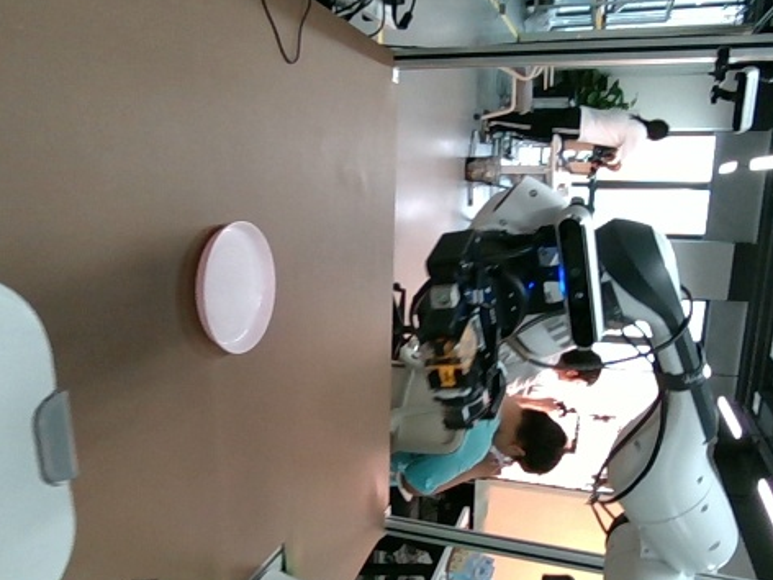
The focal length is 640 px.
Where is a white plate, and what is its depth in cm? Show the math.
Location: (236, 267)
Edge pixels: (236, 222), (236, 353)
Span in the image = 353 − 222 = 131 px
True span ≈ 18.1 cm
Distance = focal length × true span ÷ span in the image = 640 × 18.1 ÷ 131 = 88.4 cm
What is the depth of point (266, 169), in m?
0.948
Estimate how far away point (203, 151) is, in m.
0.803
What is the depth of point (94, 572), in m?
0.682
